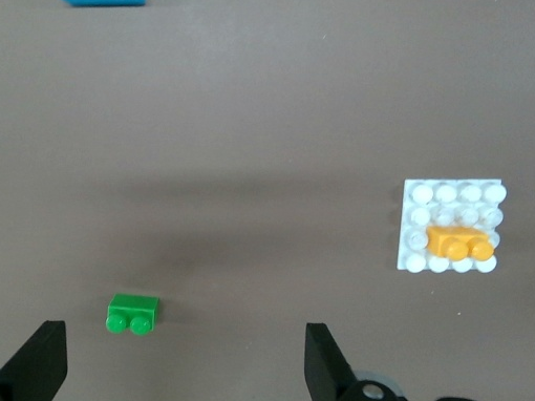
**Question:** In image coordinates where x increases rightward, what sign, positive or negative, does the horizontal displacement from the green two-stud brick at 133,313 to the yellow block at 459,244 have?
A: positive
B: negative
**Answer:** A

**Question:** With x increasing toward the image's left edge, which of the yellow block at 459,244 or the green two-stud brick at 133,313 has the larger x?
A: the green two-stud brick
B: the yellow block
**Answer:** A

